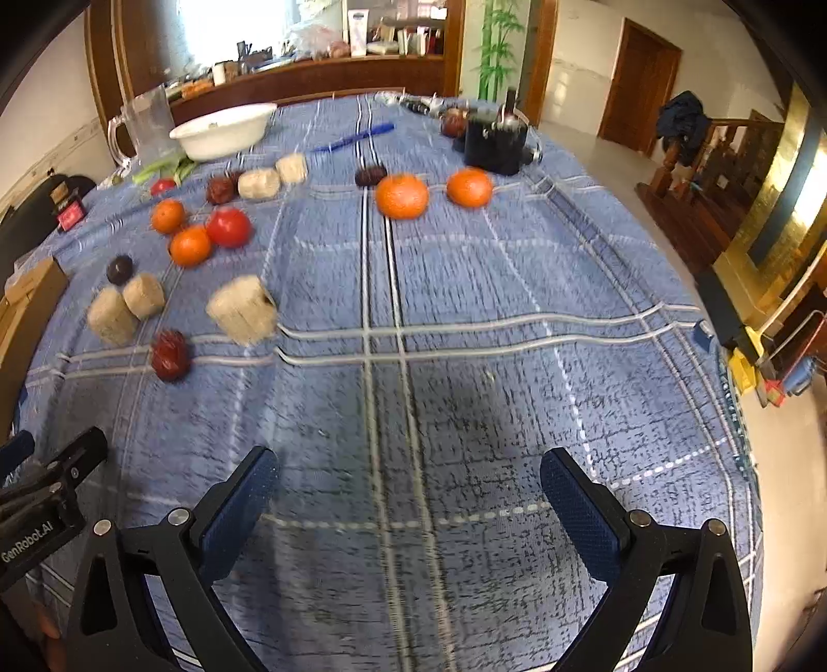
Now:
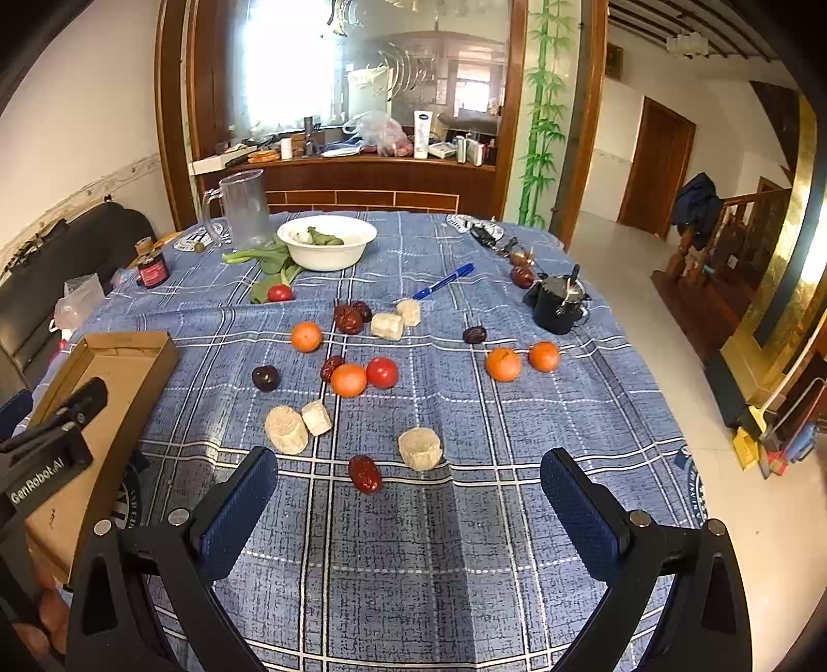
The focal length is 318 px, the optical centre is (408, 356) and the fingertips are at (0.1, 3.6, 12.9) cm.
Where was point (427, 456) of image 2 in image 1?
[240, 316]
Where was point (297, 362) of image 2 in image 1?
[156, 246]
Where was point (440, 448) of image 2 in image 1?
[266, 304]
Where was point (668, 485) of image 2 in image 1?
[689, 374]
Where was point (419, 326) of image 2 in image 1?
[304, 181]
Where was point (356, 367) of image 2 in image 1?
[201, 228]
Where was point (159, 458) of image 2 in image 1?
[34, 386]
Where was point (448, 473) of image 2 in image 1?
[279, 344]
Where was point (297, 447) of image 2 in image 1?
[118, 335]
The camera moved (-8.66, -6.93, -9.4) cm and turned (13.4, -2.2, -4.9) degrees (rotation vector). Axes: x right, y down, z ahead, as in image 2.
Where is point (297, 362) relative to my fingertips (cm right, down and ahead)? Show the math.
In image 1: (156, 246)
Lens distortion: too large to triangulate
Depth by eye ≈ 31.9 cm
Right of the camera ≈ -11.7 cm
Down from the camera ≈ 0.6 cm
From the fingertips = (right, down, depth) − fingertips = (-11.7, 0.6, 31.9) − (0.1, 3.6, 12.9) = (-11.8, -3.0, 19.0) cm
Between the fingers? no
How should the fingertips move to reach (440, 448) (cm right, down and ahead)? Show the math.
In image 1: (266, 304)
Lens distortion: small
Without the rotation = (266, 304) rotated by (-13.4, 2.2, 4.9) degrees = (284, 368)
Parallax in x = 284 − 440 = -156 px
Pixels from centre = 284 − 408 = -124 px
Depth = (focal length × move right − pixels from centre × move ahead) / parallax = (318 × (-8.66) − (-124) × (-9.4)) / (-156) = (-2753.88 − 1165.6) / (-156) = -3919.48 / (-156) = 25.1 cm
Right of the camera ≈ 2.6 cm
Down from the camera ≈ 7.5 cm
From the fingertips = (right, down, depth) − fingertips = (2.6, 7.5, 25.1) − (0.1, 3.6, 12.9) = (2.5, 3.9, 12.2) cm
Between the fingers? no
